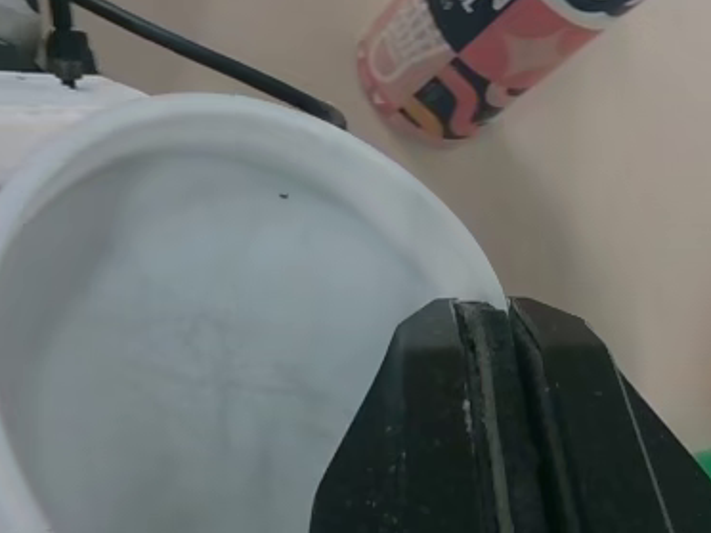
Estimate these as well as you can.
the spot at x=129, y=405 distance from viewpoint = 4 inches
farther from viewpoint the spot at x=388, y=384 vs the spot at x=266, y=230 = the spot at x=266, y=230
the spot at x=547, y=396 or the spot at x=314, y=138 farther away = the spot at x=314, y=138
